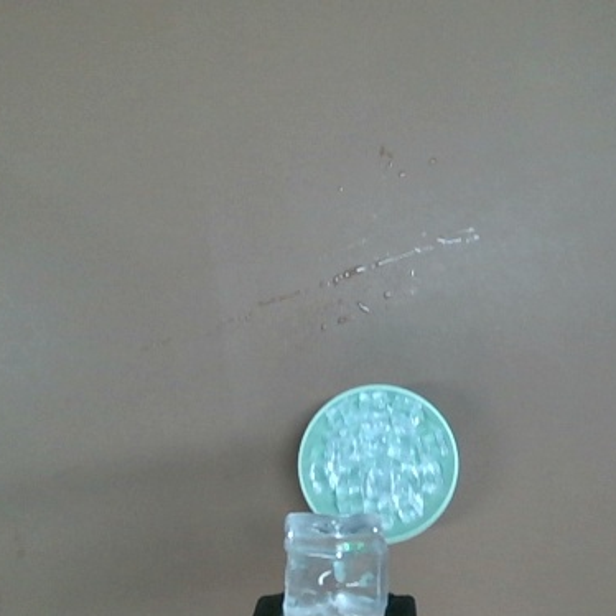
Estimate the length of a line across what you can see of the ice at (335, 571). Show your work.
Actual span ≈ 2.7 cm
Edge pixels: (286, 571), (386, 573)
Apparent span = √((386 − 286)² + (573 − 571)²) = 100 px
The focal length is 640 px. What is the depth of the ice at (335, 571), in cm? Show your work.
Depth = focal length × actual span ÷ apparent span = 640 × 2.7 ÷ 100 = 17.3 cm
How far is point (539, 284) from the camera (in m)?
0.571
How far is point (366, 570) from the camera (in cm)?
17.4
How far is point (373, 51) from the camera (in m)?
0.546
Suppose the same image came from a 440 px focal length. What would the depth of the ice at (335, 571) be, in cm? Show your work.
Depth = focal length × actual span ÷ apparent span = 440 × 2.7 ÷ 100 = 11.9 cm
